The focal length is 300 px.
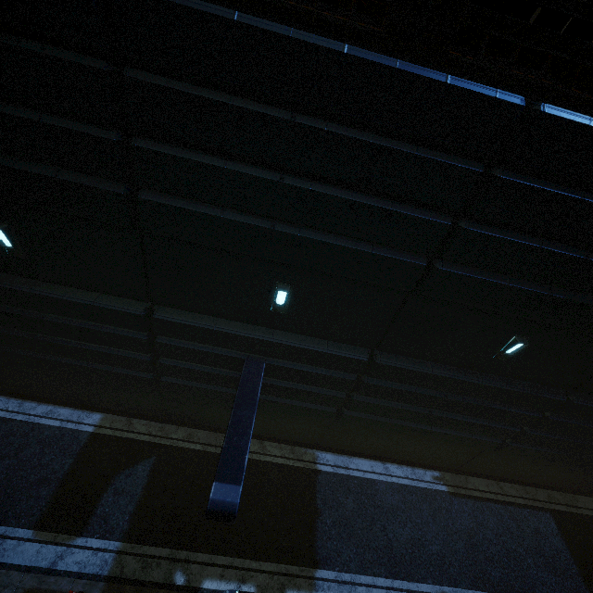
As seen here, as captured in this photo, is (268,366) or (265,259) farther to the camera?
(268,366)

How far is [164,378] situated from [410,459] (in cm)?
1003

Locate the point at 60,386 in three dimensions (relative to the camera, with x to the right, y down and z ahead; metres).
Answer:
(-8.25, 3.16, 10.38)

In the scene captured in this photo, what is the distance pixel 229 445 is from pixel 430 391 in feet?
19.5

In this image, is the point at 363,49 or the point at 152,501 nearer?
the point at 363,49

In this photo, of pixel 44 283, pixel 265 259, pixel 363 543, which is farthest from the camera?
pixel 363 543

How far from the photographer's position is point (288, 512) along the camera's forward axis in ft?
32.8

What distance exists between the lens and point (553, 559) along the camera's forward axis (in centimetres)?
1070

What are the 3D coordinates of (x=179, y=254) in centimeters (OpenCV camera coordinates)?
(-258, -93, 652)

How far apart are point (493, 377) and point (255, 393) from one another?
674 centimetres

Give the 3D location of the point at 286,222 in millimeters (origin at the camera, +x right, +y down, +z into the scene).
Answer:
(-192, -1457, 5863)

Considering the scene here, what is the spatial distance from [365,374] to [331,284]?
3.48m

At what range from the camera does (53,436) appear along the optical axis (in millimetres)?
10133

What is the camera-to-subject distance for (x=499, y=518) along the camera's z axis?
11.4 m

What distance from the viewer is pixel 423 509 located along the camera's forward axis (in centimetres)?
1100

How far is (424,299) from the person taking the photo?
6844mm

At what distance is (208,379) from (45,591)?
6.39 metres

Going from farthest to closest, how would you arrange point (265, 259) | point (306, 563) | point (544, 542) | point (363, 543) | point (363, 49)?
1. point (544, 542)
2. point (363, 543)
3. point (306, 563)
4. point (265, 259)
5. point (363, 49)

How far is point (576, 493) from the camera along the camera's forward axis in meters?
12.8

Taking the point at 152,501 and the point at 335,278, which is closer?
the point at 335,278

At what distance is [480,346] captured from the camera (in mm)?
7676

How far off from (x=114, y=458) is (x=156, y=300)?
6.54 m

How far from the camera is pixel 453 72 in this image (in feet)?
14.4
